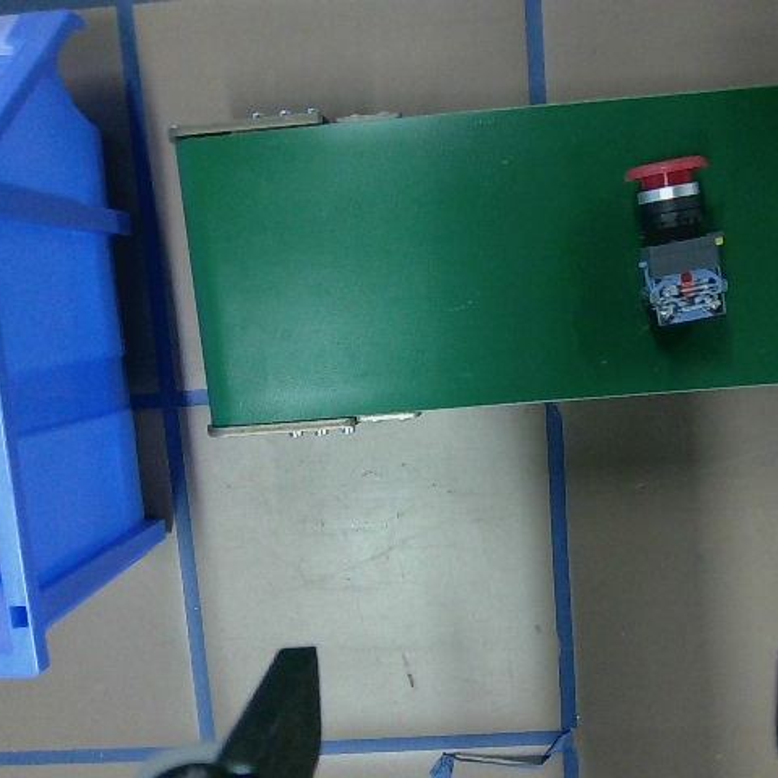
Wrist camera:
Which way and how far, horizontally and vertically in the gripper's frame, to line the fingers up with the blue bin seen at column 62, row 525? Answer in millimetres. It's 236 millimetres left and 36 millimetres down in the gripper's frame.
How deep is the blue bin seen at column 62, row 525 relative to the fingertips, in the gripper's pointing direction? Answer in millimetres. 219 millimetres along the approach axis.
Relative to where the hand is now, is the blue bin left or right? Left!
